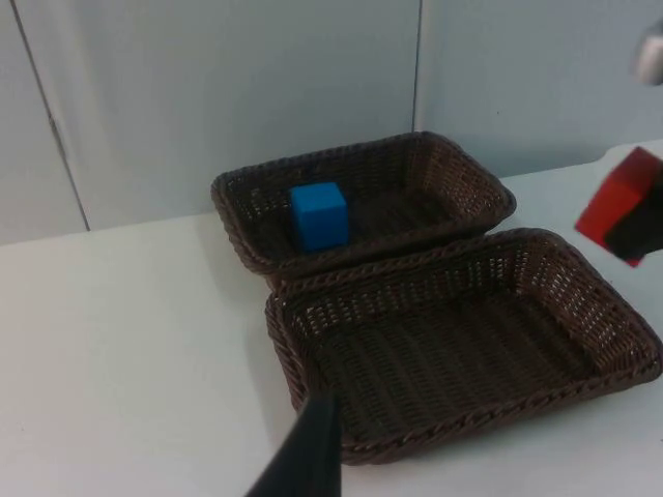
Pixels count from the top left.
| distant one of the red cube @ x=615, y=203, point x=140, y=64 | Point x=140, y=64. |
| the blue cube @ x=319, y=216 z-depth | 65 centimetres. |
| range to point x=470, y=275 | 61 centimetres. |
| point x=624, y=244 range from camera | 41 centimetres. |
